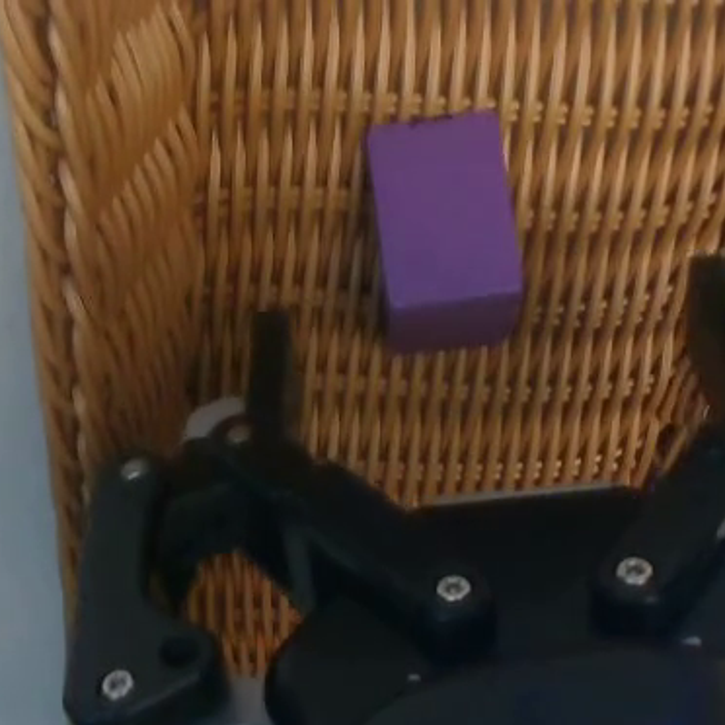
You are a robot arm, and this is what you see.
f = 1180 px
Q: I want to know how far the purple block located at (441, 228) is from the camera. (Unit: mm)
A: 259
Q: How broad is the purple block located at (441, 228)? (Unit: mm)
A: 30
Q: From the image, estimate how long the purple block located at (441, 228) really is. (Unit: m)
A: 0.052
